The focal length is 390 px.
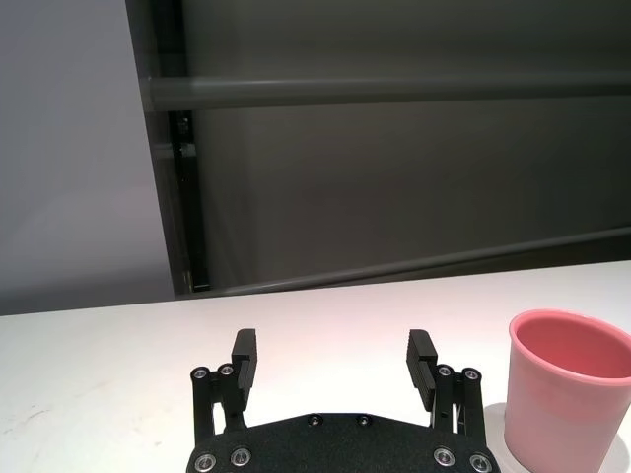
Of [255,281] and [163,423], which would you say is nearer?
[163,423]

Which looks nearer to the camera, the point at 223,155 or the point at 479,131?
the point at 223,155

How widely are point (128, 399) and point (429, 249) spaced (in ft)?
2.898

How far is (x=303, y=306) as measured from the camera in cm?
42.4

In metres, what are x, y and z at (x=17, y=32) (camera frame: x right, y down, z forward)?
(-0.289, -0.200, 0.376)

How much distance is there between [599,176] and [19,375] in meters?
1.398

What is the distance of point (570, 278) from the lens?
46.8 cm

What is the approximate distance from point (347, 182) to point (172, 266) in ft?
1.652

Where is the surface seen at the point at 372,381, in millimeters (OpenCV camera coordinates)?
(48, 118, 310)

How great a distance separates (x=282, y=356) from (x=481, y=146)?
0.860 meters

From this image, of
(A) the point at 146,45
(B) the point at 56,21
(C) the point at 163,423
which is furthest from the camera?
(A) the point at 146,45

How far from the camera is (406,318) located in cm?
39.6

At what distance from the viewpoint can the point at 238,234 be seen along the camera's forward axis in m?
0.885

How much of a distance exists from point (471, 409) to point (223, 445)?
0.278 feet

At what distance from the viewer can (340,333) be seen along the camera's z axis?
0.374 meters

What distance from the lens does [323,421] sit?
0.114 m

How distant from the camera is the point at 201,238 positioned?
89.4 cm

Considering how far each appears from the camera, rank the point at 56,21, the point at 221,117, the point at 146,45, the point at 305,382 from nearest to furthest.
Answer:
the point at 305,382, the point at 56,21, the point at 146,45, the point at 221,117

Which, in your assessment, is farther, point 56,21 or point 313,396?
point 56,21

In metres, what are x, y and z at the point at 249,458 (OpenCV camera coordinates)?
(-0.016, 0.059, 0.101)

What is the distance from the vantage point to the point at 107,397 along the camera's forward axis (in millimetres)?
299

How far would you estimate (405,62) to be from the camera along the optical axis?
86.8 cm

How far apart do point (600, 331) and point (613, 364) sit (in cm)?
1.9
